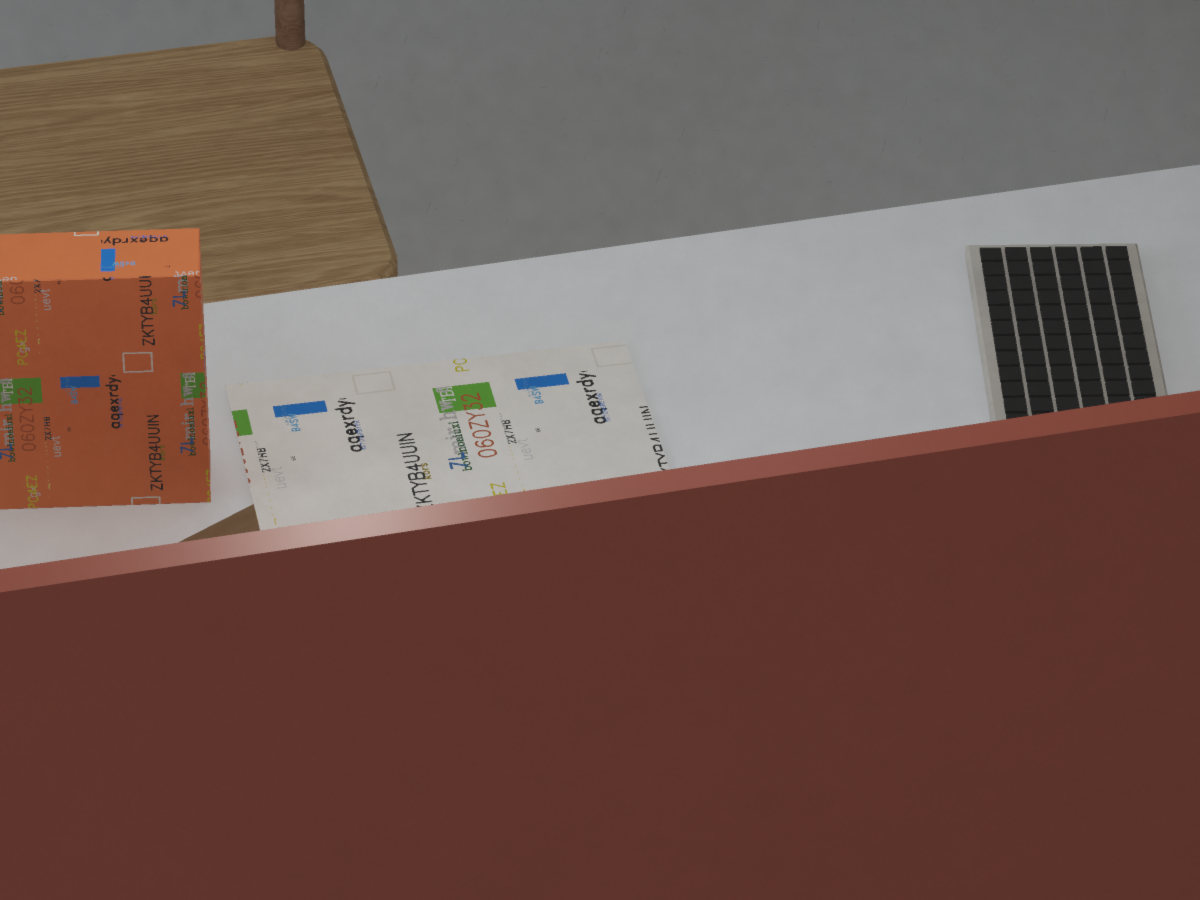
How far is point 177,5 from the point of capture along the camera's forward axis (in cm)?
571.5

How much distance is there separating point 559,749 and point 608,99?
8.867 ft

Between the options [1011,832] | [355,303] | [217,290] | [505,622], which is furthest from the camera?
[217,290]

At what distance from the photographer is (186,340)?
351.1 cm

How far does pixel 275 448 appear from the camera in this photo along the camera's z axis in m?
3.64

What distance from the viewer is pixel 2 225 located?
4.56 metres

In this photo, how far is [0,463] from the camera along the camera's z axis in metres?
3.56

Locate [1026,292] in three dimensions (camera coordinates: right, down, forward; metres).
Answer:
(0.317, -0.117, 3.782)

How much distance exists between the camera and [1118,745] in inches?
119.44

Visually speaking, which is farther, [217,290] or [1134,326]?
[217,290]

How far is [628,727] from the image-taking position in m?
2.93

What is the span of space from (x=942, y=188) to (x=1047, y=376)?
175.3 centimetres

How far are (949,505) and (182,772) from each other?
45.9cm

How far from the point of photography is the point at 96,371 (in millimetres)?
3522

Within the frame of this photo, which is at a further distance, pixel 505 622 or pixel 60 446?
pixel 60 446

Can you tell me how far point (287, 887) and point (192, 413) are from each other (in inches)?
26.87

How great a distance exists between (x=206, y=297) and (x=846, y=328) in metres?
0.88

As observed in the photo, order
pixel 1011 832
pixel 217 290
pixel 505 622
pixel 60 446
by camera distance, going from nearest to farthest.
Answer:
1. pixel 505 622
2. pixel 1011 832
3. pixel 60 446
4. pixel 217 290

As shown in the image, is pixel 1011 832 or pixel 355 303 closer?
pixel 1011 832

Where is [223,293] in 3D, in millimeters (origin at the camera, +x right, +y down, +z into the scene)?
(-331, -138, 4478)

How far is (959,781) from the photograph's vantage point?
3.02 metres

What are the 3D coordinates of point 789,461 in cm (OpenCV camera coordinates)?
(10.6, 0.6, 285.4)

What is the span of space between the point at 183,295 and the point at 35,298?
10.1cm
